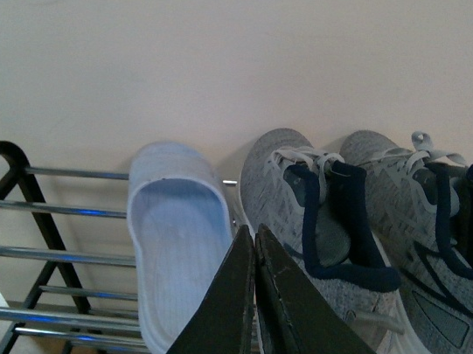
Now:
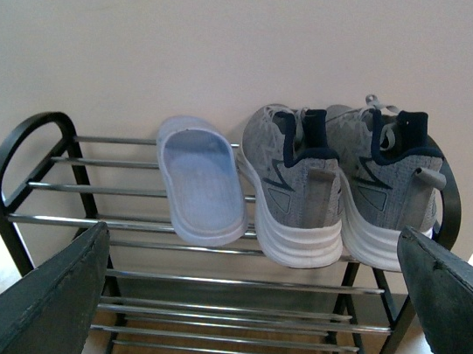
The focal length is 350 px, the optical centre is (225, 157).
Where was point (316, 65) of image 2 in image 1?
[339, 81]
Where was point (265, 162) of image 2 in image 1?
hidden
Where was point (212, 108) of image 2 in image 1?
[202, 132]
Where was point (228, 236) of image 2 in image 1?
hidden
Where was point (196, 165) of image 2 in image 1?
[178, 218]
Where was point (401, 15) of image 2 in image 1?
[459, 15]
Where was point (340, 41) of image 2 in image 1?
[372, 50]
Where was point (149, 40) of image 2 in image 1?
[116, 47]
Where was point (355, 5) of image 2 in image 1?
[396, 2]
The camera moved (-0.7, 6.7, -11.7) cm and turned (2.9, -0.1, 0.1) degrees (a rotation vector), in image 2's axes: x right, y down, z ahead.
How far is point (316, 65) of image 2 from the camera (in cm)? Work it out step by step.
Same point in image 1: (339, 81)
Lens distortion: small
With the camera's turn undone = (339, 81) rotated by (-2.9, 0.1, -0.1) degrees = (338, 99)
Disparity in y = 99 - 65 = 34 px
Pixels from centre = 99 - 157 = -58 px
Depth = (focal length * move down - pixels from centre * move ahead) / disparity = (350 * 6.7 - (-58) * (-11.7)) / 34 = (2345 - 678.6) / 34 = 1666.4 / 34 = 49.0 cm
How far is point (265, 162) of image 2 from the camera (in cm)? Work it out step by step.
Same point in image 1: hidden, so can't triangulate
Depth by eye: about 36.4 cm
